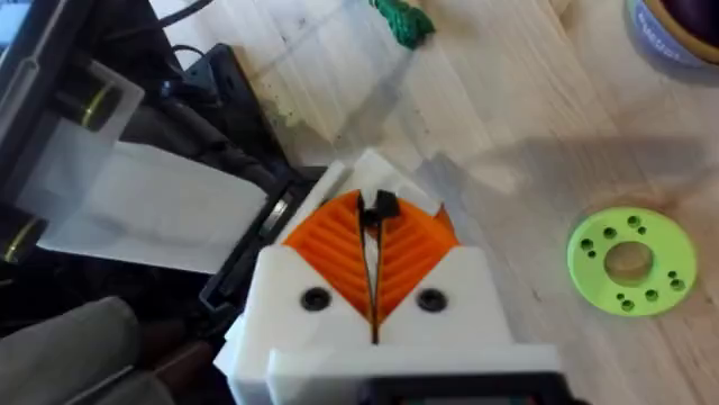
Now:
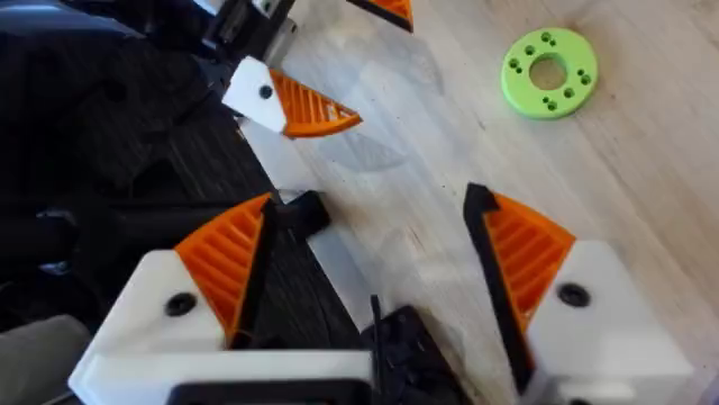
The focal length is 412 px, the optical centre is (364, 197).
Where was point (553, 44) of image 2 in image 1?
[641, 232]
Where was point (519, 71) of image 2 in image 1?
[592, 255]
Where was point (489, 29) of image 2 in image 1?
[561, 184]
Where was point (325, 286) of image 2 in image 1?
hidden
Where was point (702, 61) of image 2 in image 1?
out of view
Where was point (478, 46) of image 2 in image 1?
[544, 202]
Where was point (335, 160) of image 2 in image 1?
hidden
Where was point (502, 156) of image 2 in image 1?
[556, 338]
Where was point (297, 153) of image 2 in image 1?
hidden
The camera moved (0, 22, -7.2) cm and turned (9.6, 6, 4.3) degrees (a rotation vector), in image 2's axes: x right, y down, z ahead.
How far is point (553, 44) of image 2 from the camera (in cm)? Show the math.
Match in image 1: (641, 232)
Lens distortion: small
With the camera's turn undone = (641, 232) rotated by (-9.6, -6, -4.3) degrees = (592, 280)
Parallax in y = 280 − 44 = 236 px
Pixels from centre = 280 − 197 = 83 px
Depth = (focal length × move down − pixels from centre × move ahead) ÷ parallax = (412 × 22 − 83 × (-7.2)) ÷ 236 = (9064 − (-597.6)) ÷ 236 = 9661.6 ÷ 236 = 40.9 cm
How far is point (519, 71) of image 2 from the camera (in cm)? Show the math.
Match in image 1: (592, 255)
Lens distortion: small
With the camera's turn undone = (592, 255) rotated by (-9.6, -6, -4.3) degrees = (551, 307)
Parallax in y = 307 − 71 = 236 px
Pixels from centre = 307 − 197 = 110 px
Depth = (focal length × move down − pixels from centre × move ahead) ÷ parallax = (412 × 22 − 110 × (-7.2)) ÷ 236 = (9064 − (-792)) ÷ 236 = 9856 ÷ 236 = 41.8 cm
